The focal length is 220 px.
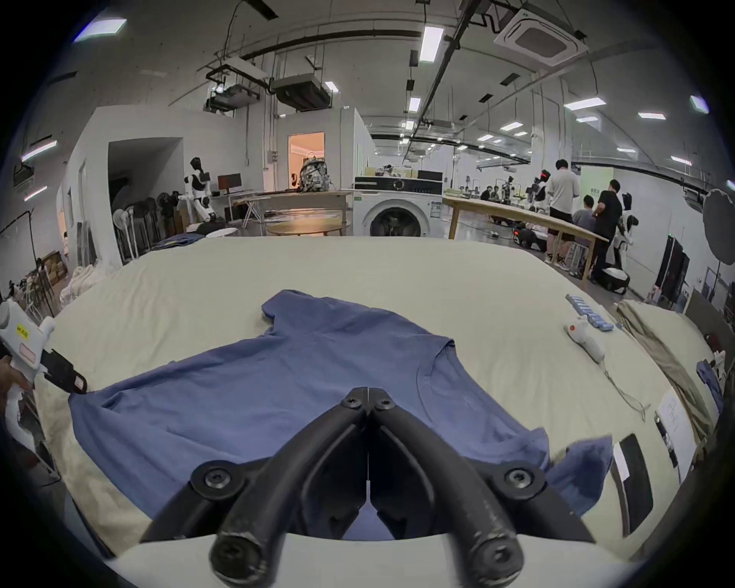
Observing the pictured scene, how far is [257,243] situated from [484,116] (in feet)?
30.419

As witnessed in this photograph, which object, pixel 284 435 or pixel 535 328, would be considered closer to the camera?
pixel 284 435

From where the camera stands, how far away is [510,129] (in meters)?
4.915

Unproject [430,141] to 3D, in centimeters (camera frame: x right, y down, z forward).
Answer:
(229.7, -557.6, 650.7)

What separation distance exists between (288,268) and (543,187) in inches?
172.03

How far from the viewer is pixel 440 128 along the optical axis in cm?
632.4

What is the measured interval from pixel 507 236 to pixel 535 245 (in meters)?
1.053

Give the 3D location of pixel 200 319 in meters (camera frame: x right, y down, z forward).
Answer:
(-0.348, 0.052, 0.366)

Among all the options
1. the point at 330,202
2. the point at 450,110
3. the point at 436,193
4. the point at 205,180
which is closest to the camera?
the point at 436,193

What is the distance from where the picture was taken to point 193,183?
256.0 centimetres

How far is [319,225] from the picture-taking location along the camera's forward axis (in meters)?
1.785

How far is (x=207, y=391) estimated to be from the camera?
227 mm

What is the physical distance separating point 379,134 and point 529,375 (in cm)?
906.2

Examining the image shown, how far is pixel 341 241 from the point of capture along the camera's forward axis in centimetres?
86.3

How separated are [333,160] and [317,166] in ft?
15.892

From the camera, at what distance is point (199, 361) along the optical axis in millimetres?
259

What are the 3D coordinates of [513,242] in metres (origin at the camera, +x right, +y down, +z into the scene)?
(2.947, -1.049, 3.689)

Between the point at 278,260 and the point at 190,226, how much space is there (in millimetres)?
3722

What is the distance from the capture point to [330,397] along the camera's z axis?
9.62 inches

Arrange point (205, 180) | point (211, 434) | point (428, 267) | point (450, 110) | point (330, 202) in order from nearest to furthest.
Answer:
point (211, 434)
point (428, 267)
point (330, 202)
point (205, 180)
point (450, 110)

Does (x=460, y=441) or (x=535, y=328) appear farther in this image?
(x=535, y=328)

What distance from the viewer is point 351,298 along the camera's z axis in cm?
46.1

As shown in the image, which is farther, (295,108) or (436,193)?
(295,108)
